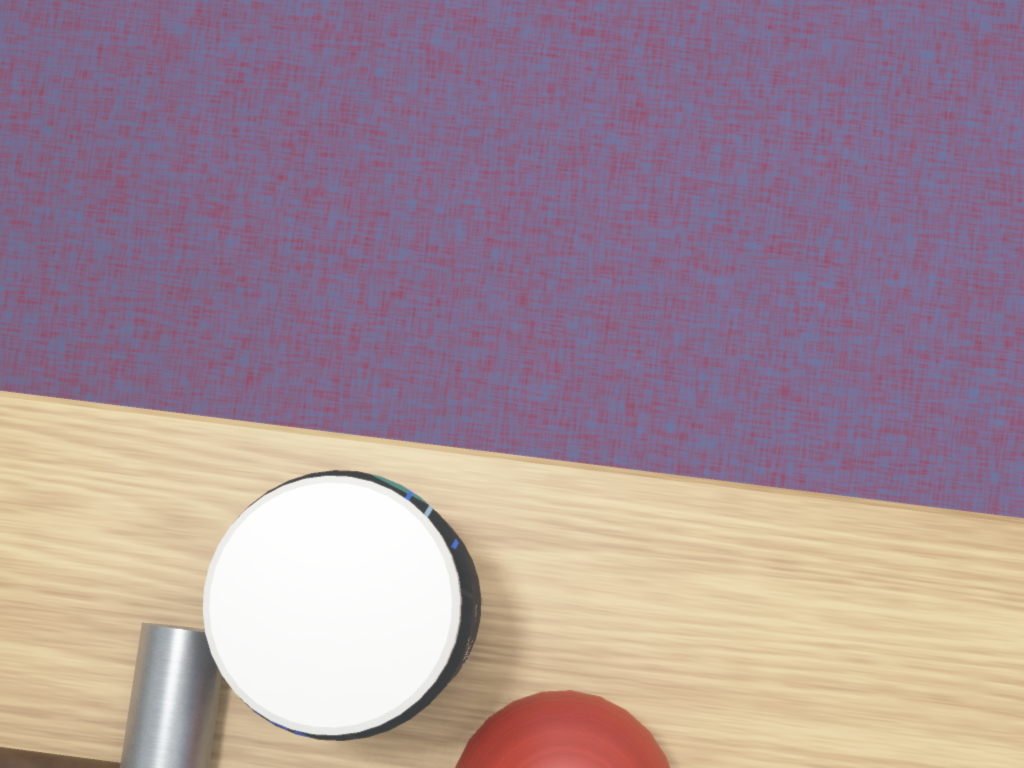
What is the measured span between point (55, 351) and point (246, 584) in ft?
2.574

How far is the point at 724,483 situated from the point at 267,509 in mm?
177

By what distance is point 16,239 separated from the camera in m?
1.202

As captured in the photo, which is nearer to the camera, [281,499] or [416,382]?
[281,499]

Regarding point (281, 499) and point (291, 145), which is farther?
point (291, 145)

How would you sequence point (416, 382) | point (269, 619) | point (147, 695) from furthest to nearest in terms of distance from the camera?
point (416, 382), point (147, 695), point (269, 619)

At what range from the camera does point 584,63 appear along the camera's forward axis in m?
1.215

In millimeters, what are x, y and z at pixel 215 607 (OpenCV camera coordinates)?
(-73, 55, 448)

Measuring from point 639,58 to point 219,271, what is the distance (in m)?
0.315

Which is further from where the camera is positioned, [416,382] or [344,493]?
[416,382]

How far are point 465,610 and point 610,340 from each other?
736 mm

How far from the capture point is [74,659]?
22.28 inches

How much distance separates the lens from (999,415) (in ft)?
3.885

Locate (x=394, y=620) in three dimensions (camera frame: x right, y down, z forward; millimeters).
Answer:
(-29, 59, 447)

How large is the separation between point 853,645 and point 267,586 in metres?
0.207

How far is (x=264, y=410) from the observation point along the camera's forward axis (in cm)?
118.8

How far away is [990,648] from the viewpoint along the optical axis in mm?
565

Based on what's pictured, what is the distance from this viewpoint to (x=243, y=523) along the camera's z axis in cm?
45.0

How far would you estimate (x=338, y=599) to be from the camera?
0.448m

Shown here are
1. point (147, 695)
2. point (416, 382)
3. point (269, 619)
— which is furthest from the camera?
point (416, 382)

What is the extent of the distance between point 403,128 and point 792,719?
0.722 metres

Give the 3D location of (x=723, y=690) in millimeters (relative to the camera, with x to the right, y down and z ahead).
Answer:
(66, 96, 564)

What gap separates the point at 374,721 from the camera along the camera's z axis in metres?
0.445
